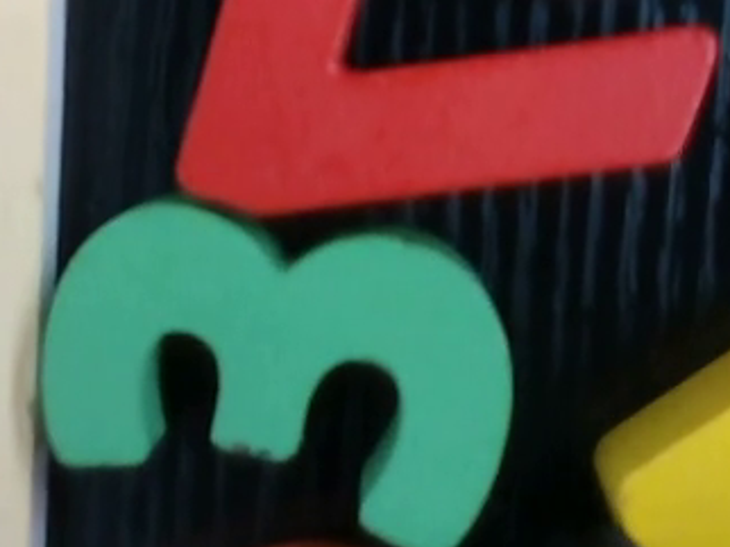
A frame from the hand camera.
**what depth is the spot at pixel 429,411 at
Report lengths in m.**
0.103

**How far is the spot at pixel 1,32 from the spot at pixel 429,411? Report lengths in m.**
0.044

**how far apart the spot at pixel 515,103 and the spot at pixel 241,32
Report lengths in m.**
0.020

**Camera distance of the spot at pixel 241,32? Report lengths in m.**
0.099

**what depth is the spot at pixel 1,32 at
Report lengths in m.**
0.105

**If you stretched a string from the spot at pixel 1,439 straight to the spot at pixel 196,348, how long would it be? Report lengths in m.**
0.017

